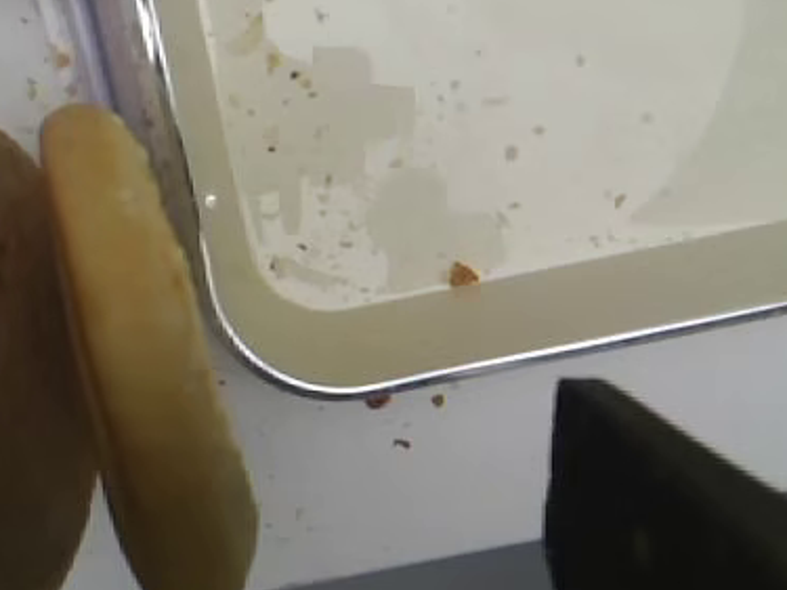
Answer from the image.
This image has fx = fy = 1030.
From the end effector's own viewpoint, up or down to point at the tray located at [555, 28]?
(a) up
(b) down
a
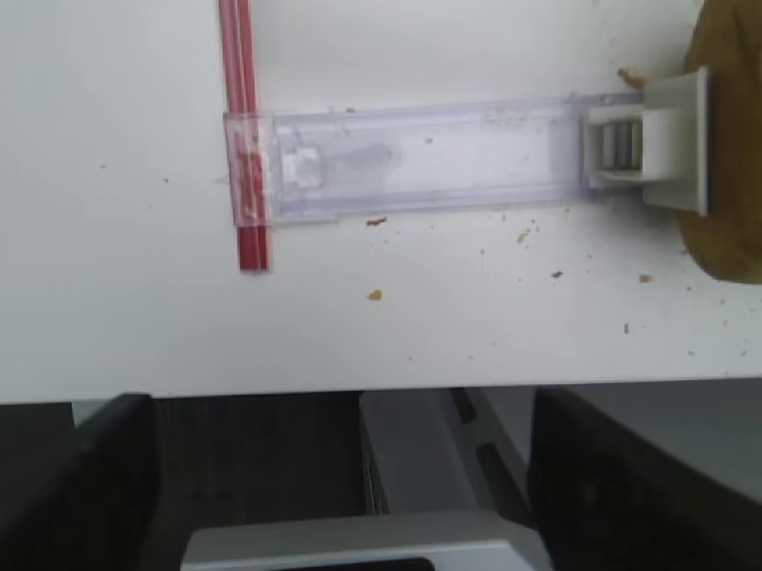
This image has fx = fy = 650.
From the end effector's own viewpoint, up or down to point at the red strip?
(a) up
(b) down
a
